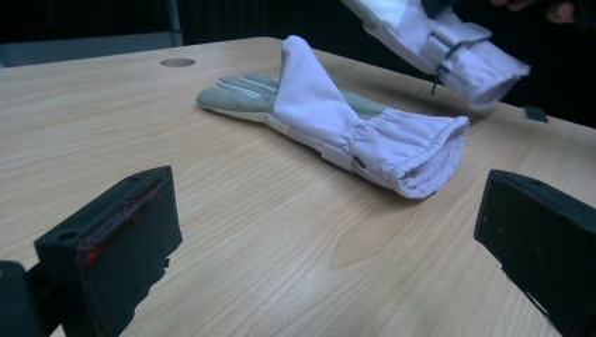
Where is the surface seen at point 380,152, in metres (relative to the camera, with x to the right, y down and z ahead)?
(0.055, -0.011, 0.206)

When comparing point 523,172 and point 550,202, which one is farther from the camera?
point 523,172

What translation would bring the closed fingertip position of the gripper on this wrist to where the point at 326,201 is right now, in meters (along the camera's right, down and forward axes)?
(0.010, 0.015, 0.093)

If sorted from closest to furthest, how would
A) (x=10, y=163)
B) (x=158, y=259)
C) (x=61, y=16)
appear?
(x=158, y=259) → (x=10, y=163) → (x=61, y=16)

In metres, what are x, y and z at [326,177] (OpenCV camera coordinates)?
(0.021, 0.007, 0.230)

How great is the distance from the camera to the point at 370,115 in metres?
0.259

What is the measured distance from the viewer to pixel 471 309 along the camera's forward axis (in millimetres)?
146

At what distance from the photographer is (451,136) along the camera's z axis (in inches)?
8.95

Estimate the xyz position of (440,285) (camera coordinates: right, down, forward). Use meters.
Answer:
(0.073, 0.060, 0.155)

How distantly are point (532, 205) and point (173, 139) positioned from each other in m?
0.251

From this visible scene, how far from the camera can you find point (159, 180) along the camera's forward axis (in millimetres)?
82

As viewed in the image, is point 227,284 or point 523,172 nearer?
point 227,284

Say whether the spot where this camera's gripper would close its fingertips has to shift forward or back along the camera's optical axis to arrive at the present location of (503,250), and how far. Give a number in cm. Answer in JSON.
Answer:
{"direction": "back", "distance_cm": 3.3}

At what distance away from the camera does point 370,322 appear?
0.447 ft

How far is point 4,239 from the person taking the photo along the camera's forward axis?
6.29 inches

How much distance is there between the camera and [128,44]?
1381mm

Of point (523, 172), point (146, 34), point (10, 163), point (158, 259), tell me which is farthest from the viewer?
point (146, 34)

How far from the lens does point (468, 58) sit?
1.010 feet

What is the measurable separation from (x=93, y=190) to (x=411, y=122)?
0.230 meters

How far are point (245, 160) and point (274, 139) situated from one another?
4.4 cm

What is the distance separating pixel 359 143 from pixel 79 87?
327mm

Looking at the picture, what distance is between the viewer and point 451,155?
236mm

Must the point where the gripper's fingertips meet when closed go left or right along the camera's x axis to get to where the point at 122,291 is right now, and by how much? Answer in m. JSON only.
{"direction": "left", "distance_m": 0.048}

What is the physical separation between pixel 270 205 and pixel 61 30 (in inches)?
61.15

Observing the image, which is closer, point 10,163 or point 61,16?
point 10,163

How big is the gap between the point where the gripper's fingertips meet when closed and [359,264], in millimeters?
71

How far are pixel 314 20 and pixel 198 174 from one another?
1.720 ft
